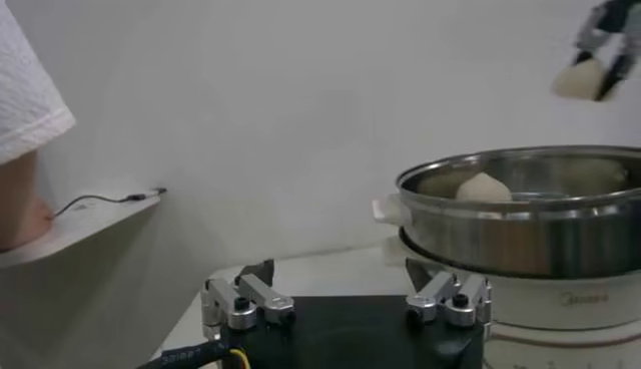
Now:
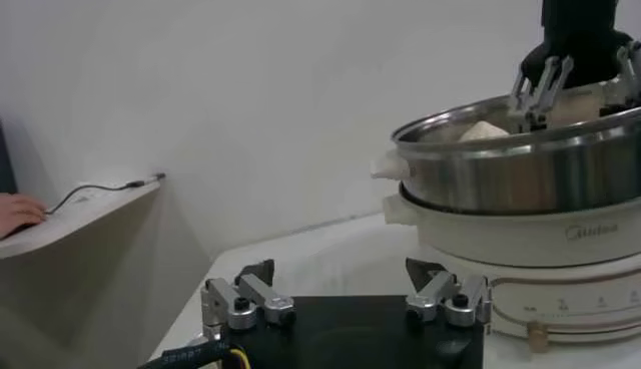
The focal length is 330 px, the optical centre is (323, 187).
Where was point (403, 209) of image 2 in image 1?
[401, 253]
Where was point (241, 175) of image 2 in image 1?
[243, 197]
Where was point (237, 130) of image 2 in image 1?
[244, 153]
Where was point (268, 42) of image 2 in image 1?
[282, 72]
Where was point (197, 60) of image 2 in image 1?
[211, 82]
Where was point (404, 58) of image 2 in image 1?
[411, 98]
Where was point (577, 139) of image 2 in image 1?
[573, 213]
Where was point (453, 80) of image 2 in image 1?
[457, 123]
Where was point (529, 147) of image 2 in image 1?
[527, 215]
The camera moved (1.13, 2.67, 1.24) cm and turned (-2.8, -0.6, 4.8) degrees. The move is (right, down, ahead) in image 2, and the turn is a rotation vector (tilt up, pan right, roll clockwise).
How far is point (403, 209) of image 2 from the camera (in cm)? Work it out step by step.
Match in image 1: (401, 253)
Lens distortion: small
Without the rotation = (401, 253) rotated by (2.8, 0.6, -4.8) degrees = (409, 230)
Disparity in y = 230 - 209 = 21 px
Pixels from centre = 230 - 187 = 43 px
Depth = (focal length × move down - pixels from centre × move ahead) / disparity = (330 × 2.67 - 43 × 1.24) / 21 = (881.1 - 53.32) / 21 = 827.78 / 21 = 39.4 cm
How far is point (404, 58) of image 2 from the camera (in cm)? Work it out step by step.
Match in image 1: (411, 98)
Lens distortion: small
Without the rotation = (411, 98) rotated by (2.8, 0.6, -4.8) degrees = (407, 73)
Disparity in y = 73 - 58 = 15 px
Pixels from centre = 73 - 187 = -114 px
Depth = (focal length × move down - pixels from centre × move ahead) / disparity = (330 × 2.67 - (-114) × 1.24) / 15 = (881.1 - (-141.36)) / 15 = 1022.46 / 15 = 68.2 cm
